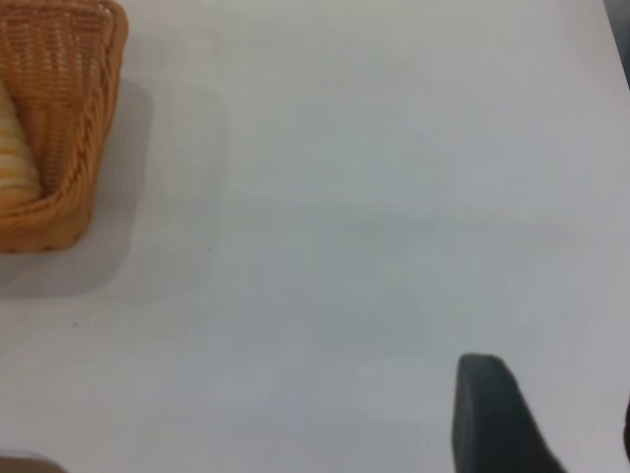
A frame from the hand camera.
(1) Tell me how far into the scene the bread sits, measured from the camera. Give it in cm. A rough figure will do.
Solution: Its depth is about 45 centimetres.
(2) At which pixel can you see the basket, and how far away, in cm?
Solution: (77, 139), 40 centimetres
